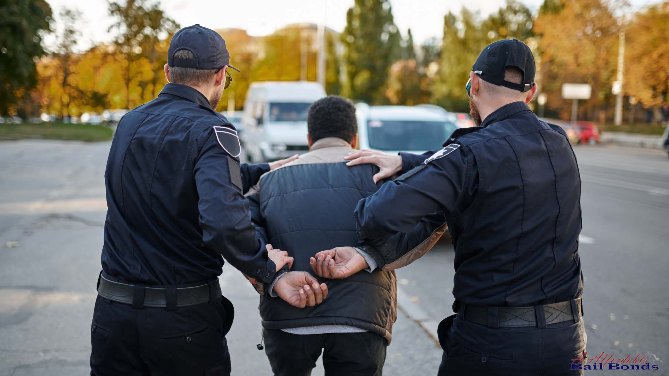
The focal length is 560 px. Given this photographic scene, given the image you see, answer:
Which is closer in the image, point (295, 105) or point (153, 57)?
point (295, 105)

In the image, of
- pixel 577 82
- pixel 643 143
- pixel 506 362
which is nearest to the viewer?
pixel 506 362

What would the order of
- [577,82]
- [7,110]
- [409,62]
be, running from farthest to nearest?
[409,62] > [577,82] > [7,110]

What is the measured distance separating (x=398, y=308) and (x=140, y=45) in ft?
133

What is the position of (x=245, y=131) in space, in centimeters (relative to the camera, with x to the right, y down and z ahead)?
(-324, -207, 2022)

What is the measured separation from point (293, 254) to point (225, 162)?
582 millimetres

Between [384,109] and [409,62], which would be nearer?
[384,109]

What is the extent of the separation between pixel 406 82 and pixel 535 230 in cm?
6476

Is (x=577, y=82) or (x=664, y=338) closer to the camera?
(x=664, y=338)

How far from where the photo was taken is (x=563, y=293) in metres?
2.20

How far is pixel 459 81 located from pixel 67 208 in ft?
176

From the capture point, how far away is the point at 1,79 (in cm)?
2001

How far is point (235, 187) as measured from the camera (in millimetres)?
2205

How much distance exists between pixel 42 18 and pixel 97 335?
21.8 m

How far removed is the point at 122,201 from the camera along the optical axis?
7.67 ft

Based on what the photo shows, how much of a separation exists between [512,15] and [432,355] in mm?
59810

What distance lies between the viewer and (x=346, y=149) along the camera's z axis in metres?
2.83

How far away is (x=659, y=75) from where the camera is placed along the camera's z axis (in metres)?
35.7

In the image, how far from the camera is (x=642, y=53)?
36801 millimetres

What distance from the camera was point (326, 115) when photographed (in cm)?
289

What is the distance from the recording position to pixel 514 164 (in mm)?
2103

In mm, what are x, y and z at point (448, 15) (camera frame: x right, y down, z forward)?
(13064, -19706, 63430)

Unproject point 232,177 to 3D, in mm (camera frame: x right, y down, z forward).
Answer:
(-408, -44, 2213)
